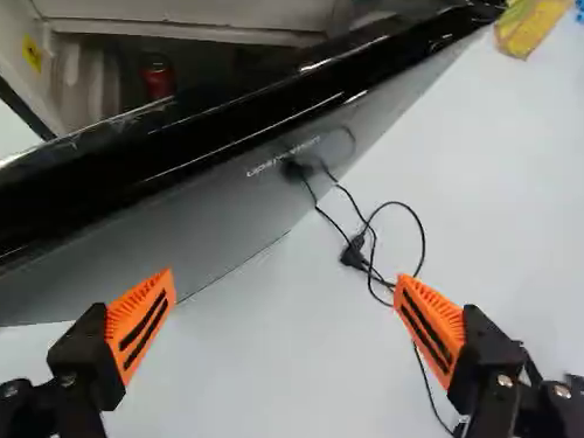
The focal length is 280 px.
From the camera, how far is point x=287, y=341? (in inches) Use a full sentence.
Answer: The distance from the camera to point x=287, y=341 is 35 inches.
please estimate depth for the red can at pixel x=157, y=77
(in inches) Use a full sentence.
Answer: The picture puts the red can at pixel x=157, y=77 at a depth of 19 inches.
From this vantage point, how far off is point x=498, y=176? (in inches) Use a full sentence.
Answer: The picture puts point x=498, y=176 at a depth of 52 inches.
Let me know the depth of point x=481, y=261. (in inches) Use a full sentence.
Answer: The camera's distance to point x=481, y=261 comes out to 46 inches.
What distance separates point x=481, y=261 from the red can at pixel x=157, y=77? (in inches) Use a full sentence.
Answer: The segment joining point x=481, y=261 and the red can at pixel x=157, y=77 has a length of 51 inches.
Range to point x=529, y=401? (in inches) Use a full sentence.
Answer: The camera is separated from point x=529, y=401 by 4 inches.
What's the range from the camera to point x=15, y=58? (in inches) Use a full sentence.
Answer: The estimated depth of point x=15, y=58 from the camera is 10 inches.
